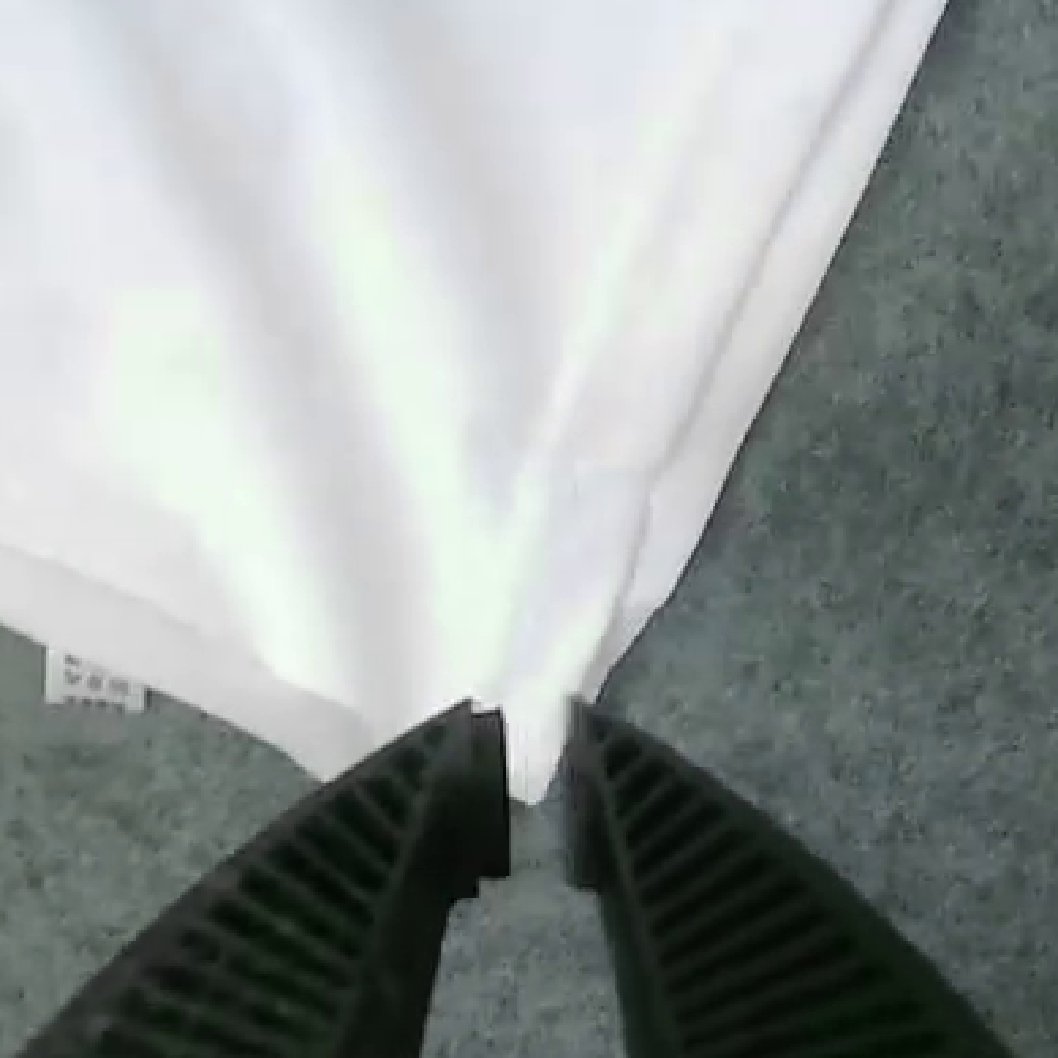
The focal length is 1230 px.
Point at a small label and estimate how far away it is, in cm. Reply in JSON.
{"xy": [91, 678], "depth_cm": 16.7}
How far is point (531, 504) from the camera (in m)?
0.17
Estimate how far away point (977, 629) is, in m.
0.18
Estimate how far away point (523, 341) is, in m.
0.17
